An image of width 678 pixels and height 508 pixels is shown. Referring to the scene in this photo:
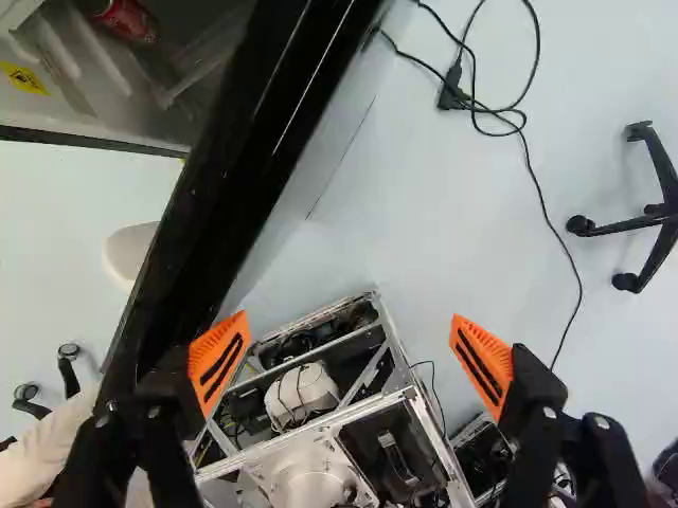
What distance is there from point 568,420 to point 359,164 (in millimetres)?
865

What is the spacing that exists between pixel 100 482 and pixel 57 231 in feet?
3.944

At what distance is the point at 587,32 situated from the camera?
773 millimetres

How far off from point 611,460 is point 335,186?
879mm

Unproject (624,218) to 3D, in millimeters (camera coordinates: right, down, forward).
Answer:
(1104, -181, 978)

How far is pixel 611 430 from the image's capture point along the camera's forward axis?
3.64 inches

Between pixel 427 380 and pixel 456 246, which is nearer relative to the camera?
pixel 456 246

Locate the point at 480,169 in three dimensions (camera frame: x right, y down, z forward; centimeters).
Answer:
(47.0, -33.4, 89.4)

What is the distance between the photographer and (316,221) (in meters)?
0.912

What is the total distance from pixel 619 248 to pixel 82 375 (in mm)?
2294

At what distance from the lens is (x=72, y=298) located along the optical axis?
0.916 m

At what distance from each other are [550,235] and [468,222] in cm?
34.5

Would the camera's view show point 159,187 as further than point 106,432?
Yes

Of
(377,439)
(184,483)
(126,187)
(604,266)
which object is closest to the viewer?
(184,483)

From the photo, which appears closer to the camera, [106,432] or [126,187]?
[106,432]

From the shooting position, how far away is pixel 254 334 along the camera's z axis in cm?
104.4

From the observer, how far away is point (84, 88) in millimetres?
277

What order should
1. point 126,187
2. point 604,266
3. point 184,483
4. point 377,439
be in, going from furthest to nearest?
point 604,266
point 126,187
point 377,439
point 184,483

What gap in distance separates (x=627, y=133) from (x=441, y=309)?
0.930 metres

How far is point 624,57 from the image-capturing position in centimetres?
79.9

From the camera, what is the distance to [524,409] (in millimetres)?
108

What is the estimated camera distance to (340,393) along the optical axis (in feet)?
2.113

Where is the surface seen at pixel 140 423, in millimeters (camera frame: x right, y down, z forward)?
(-84, 65, 100)
